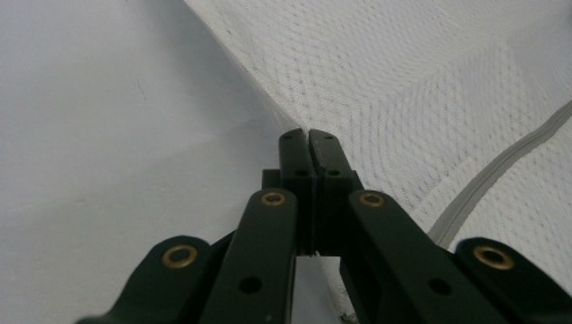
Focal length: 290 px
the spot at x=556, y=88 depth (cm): 23
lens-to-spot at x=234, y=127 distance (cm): 13
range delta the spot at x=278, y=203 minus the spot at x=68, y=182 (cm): -3
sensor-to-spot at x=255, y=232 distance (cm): 6
